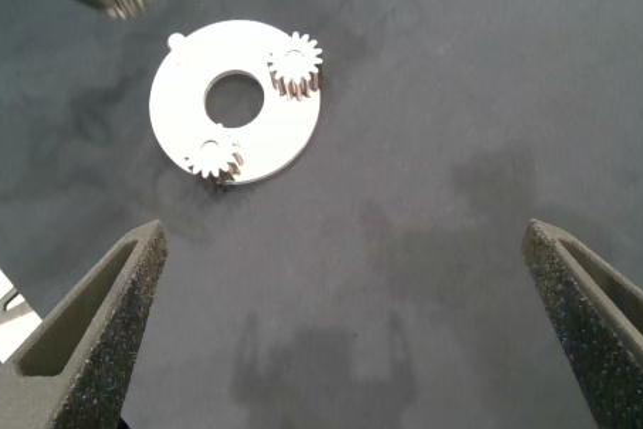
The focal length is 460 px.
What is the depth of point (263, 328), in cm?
34.6
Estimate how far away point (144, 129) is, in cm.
37.6
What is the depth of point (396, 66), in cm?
36.9
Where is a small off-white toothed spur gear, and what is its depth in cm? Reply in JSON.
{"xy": [297, 58], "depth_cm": 35.1}
